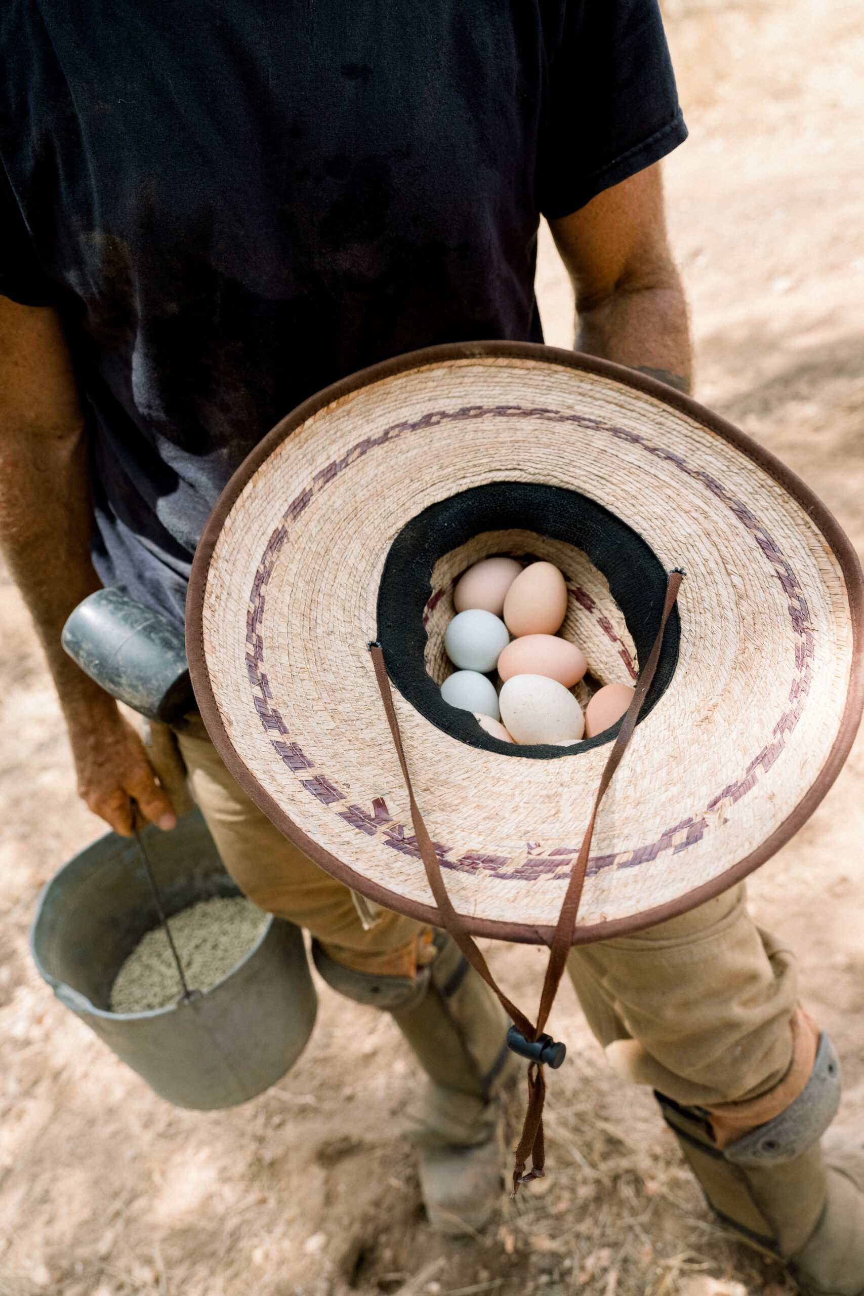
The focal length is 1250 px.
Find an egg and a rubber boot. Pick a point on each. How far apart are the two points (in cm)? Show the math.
Egg: at (543, 658), depth: about 88.0 cm
Rubber boot: at (452, 1077), depth: about 124.2 cm
Offset across the image: about 42.5 cm
Depth offset = 124.2 - 88.0 = 36.2 cm
Total distance = sqrt(offset across the image^2 + depth offset^2) = sqrt(42.5^2 + 36.2^2) = 55.8 cm
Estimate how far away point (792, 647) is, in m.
0.746
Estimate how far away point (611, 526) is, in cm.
82.9
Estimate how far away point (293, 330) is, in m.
0.850
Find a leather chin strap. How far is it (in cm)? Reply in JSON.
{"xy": [566, 907], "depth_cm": 67.2}
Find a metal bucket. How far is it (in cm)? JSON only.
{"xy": [196, 1028], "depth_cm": 108.1}
